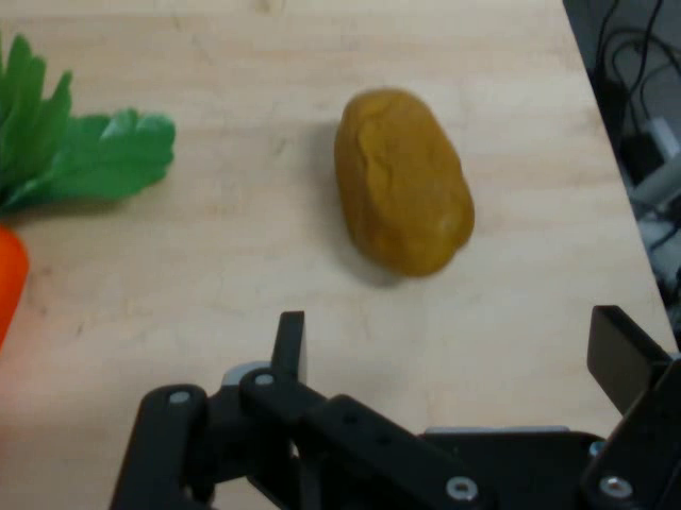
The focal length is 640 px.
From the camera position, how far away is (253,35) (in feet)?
1.165

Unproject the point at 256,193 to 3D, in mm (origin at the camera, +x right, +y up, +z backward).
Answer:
(-41, 30, -316)

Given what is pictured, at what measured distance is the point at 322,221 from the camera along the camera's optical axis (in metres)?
0.315

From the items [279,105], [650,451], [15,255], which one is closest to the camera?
[650,451]

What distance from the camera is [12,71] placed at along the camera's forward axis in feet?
0.902

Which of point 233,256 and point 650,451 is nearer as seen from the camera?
point 650,451

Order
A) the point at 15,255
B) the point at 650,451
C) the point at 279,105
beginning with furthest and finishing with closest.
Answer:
the point at 279,105
the point at 15,255
the point at 650,451

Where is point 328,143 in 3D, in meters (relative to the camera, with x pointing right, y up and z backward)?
(-0.007, 0.058, -0.335)

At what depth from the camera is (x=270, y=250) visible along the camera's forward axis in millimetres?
304

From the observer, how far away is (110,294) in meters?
0.281

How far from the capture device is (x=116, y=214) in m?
0.299

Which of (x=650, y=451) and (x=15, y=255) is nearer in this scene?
(x=650, y=451)

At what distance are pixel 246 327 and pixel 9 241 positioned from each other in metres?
0.102

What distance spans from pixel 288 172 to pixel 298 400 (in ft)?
0.686

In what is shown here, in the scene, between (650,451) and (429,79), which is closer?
(650,451)

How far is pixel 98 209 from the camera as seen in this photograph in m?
0.298

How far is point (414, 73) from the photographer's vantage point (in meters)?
0.364

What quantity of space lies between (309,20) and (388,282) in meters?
0.163

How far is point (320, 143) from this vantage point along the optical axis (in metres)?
0.334

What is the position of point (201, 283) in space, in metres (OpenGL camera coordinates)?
(-0.063, -0.013, -0.291)

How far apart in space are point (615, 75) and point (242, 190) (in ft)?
3.681

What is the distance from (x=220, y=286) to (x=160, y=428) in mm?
176
